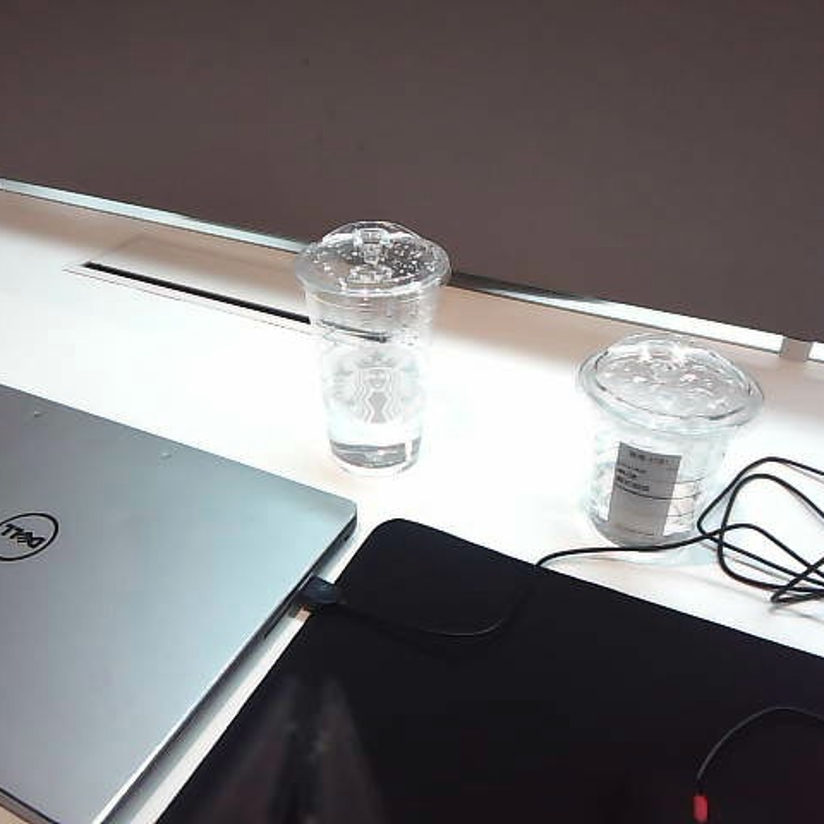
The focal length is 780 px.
sensor-to-cup at (371, 275) distance: 46 cm.
the laptop forward offset from fingertips along the approach axis: 26 cm.
lateral correction for the laptop: Left.
